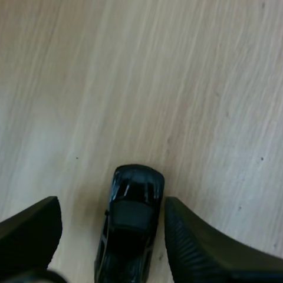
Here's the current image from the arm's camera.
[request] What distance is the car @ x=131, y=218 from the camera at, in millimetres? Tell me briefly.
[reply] From the lens, the car @ x=131, y=218 is about 112 millimetres away.
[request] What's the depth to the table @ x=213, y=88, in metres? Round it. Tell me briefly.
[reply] The table @ x=213, y=88 has a depth from the camera of 0.13 metres.
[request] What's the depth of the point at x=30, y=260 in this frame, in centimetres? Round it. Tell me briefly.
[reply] Measured from the camera, the point at x=30, y=260 is 9 centimetres away.
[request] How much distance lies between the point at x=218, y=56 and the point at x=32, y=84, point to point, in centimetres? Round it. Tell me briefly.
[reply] The Euclidean distance from the point at x=218, y=56 to the point at x=32, y=84 measures 11 centimetres.
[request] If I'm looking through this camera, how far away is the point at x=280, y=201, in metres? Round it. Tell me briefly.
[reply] The estimated depth of the point at x=280, y=201 from the camera is 0.13 metres.
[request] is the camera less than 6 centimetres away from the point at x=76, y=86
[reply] No.
